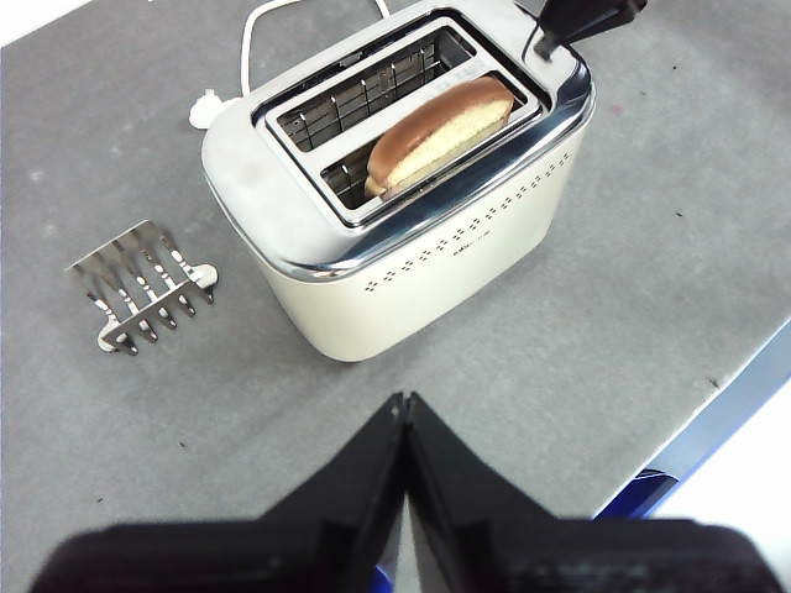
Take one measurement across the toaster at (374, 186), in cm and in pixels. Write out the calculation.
Physical size ≈ 24.7 cm
Endpoints: (257, 259), (580, 59)
Size in pixels = sqrt((580 - 257)^2 + (259 - 59)^2) = 380 px
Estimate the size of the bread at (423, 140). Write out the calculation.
Physical size ≈ 10.1 cm
Endpoints: (367, 178), (506, 87)
Size in pixels = sqrt((506 - 367)^2 + (178 - 87)^2) = 166 px
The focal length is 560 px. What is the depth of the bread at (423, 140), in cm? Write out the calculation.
Distance from the camera = focal length * physical size / size in pixels = 560 * 10.1 / 166 = 34.1 cm
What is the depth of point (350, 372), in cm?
47.7
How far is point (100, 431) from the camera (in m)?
0.463
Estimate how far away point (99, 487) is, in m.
0.445
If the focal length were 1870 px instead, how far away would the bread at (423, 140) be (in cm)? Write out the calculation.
Distance from the camera = focal length * physical size / size in pixels = 1870 * 10.1 / 166 = 113.8 cm
